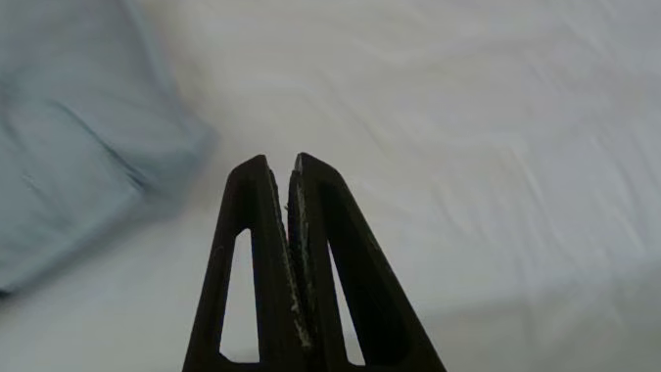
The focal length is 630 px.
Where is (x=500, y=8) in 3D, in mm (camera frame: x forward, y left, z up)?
(807, -202, 216)

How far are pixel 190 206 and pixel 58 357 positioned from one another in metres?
0.189

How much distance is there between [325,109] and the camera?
706 millimetres

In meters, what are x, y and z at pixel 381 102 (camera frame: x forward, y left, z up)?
(0.706, -0.052, 0.091)

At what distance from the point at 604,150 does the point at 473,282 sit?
192 millimetres

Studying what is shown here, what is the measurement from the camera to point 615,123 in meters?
0.658

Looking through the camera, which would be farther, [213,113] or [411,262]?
[213,113]

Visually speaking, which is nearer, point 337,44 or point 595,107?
point 595,107

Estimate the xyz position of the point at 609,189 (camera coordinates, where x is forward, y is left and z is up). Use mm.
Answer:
(612, -249, -4)

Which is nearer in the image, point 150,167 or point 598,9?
point 150,167

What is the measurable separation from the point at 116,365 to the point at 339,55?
44.5 centimetres

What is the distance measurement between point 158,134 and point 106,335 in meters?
0.188

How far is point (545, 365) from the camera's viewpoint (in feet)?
2.073

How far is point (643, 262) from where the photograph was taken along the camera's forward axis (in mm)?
589

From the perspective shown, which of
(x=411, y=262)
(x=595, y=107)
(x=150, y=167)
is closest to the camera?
(x=150, y=167)

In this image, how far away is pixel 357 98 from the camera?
71.5 cm

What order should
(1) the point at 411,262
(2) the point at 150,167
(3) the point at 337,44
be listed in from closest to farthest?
(2) the point at 150,167 < (1) the point at 411,262 < (3) the point at 337,44

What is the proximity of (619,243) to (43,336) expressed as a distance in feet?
1.697

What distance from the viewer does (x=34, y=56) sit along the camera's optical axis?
55.1 centimetres

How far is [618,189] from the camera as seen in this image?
0.612 meters

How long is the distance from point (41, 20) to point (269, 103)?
0.847 ft

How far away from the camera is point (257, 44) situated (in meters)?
0.803

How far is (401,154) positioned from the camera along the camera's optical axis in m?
0.650
